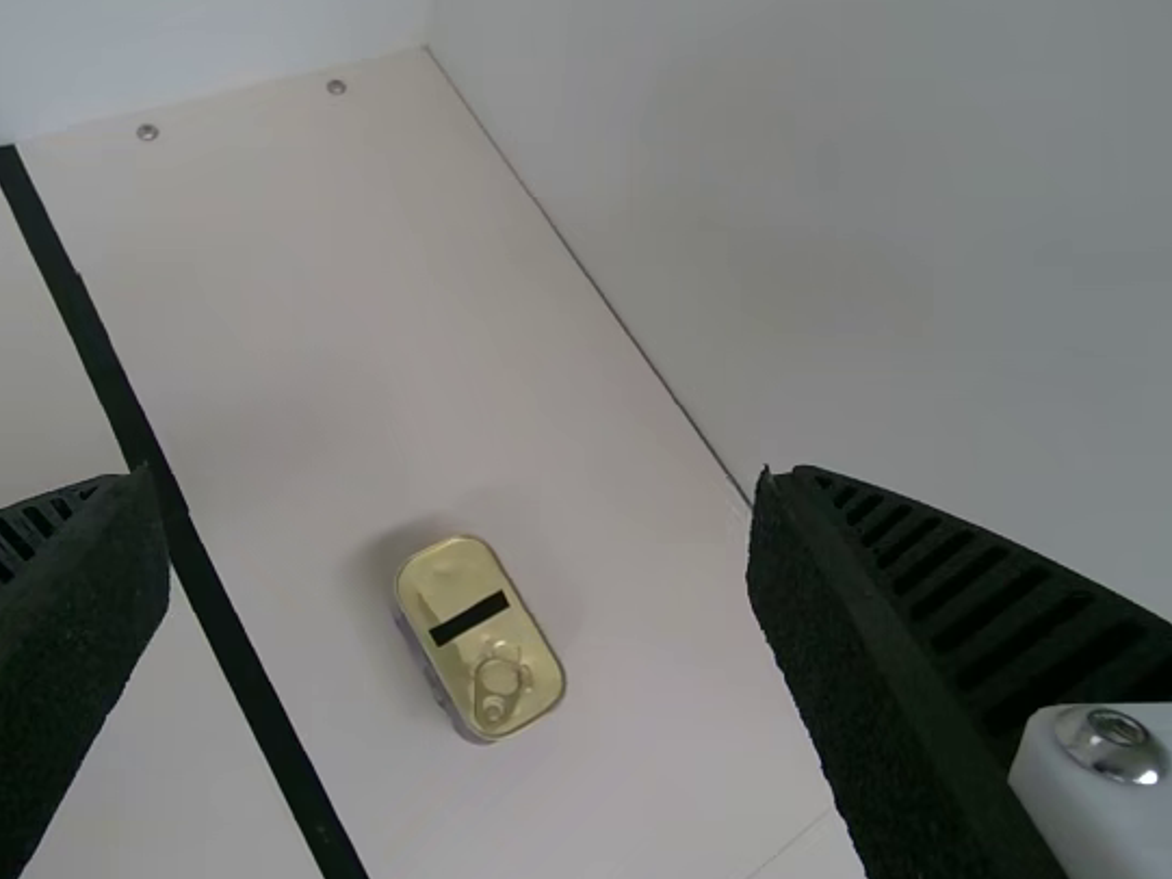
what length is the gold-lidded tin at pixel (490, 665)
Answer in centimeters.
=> 9.9 centimeters.
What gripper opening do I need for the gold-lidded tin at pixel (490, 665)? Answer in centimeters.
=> 5.9 centimeters.
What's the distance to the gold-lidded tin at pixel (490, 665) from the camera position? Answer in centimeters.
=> 41.9 centimeters.
